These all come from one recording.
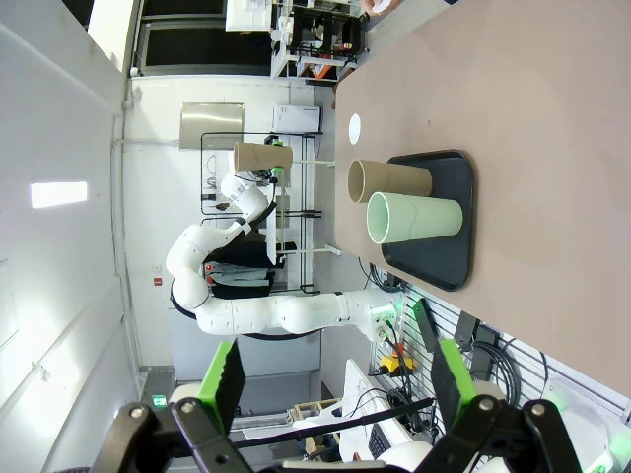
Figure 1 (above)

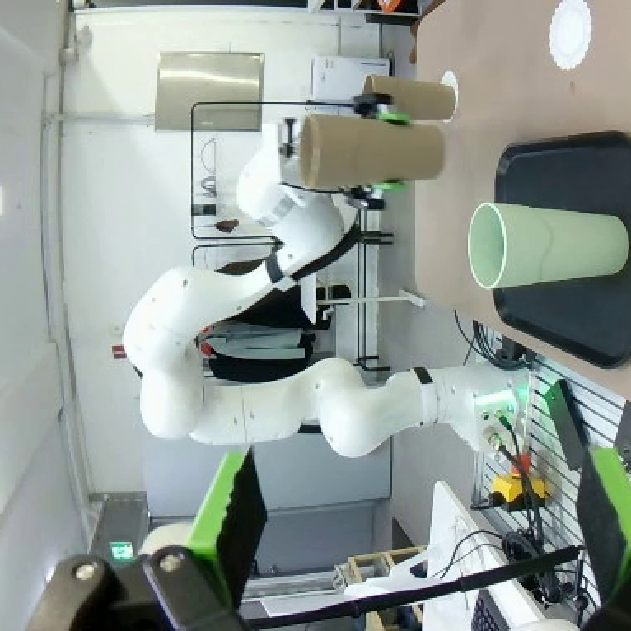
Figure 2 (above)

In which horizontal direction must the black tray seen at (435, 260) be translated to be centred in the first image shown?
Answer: left
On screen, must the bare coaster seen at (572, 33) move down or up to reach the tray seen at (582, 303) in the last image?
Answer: down
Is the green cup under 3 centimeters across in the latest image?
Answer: no
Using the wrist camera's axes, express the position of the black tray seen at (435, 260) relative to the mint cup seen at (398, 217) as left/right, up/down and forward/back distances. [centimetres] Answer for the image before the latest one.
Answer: right 11.4 centimeters, down 7.7 centimeters, forward 14.4 centimeters
